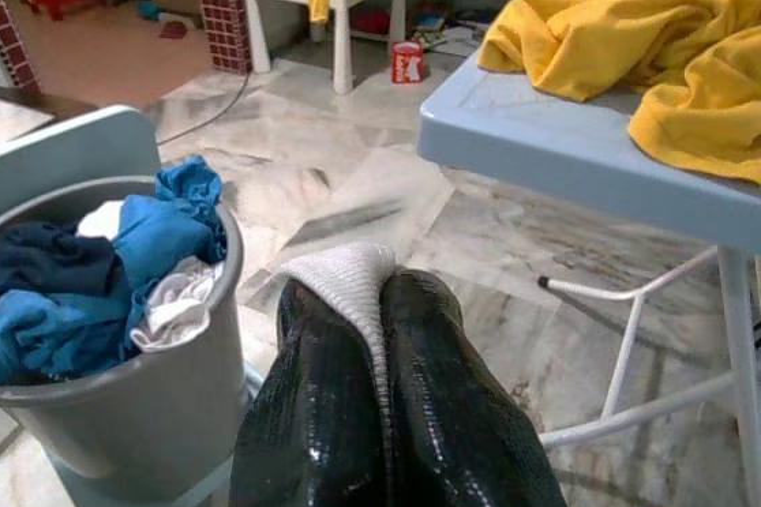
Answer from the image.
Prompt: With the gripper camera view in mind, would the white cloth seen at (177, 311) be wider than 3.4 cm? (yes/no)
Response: Yes.

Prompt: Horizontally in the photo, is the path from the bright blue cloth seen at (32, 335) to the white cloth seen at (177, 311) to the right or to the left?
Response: Right.

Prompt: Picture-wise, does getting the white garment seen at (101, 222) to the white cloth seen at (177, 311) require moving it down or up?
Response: Down.

